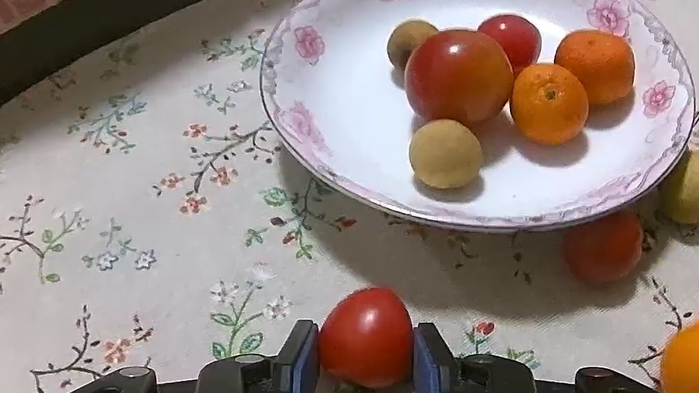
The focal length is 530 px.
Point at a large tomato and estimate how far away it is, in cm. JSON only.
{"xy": [459, 74], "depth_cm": 18.5}
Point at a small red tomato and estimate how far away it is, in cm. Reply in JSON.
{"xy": [368, 333], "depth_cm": 14.2}
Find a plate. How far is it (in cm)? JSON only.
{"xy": [341, 112], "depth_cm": 21.9}
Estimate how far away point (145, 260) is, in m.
0.195
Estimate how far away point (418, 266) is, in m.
0.183
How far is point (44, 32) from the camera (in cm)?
24.9
